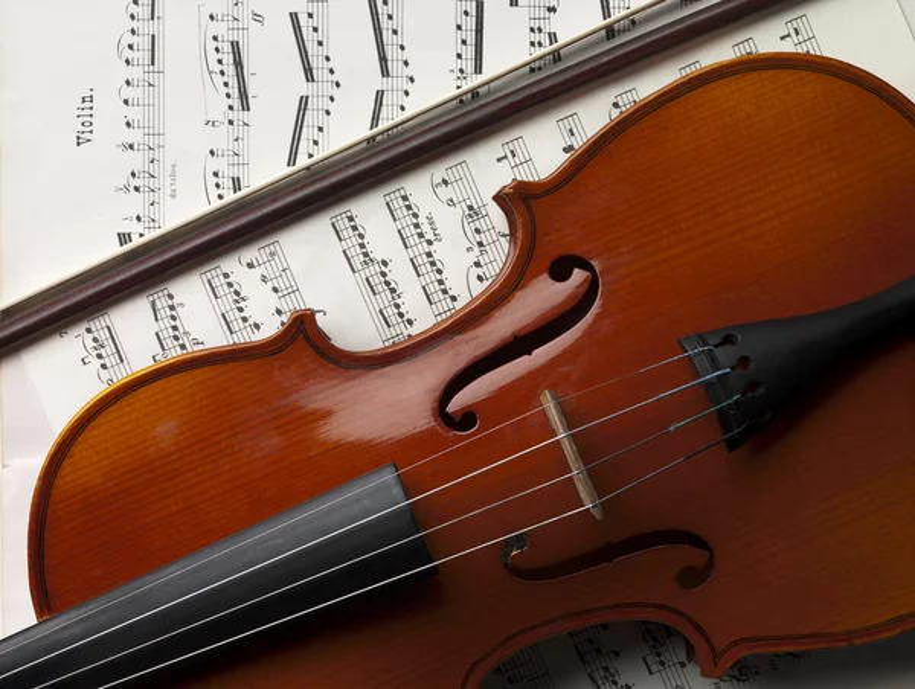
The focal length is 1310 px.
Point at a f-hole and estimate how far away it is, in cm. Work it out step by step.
Location: (523, 342)
Edges: (443, 421), (595, 269)
Apparent span = sqrt((595 - 443)**2 + (421 - 269)**2) = 215 px
Real span ~ 6.9 cm
Distance = focal length * real span / apparent span = 1310 * 6.9 / 215 = 42.0 cm
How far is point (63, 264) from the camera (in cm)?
50.4
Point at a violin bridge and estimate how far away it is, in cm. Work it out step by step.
Location: (571, 453)
Edges: (545, 390), (600, 519)
Apparent span = sqrt((600 - 545)**2 + (519 - 390)**2) = 140 px
Real span ~ 4.3 cm
Distance = focal length * real span / apparent span = 1310 * 4.3 / 140 = 40.2 cm
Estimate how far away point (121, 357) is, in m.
0.494
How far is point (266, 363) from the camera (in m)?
0.424
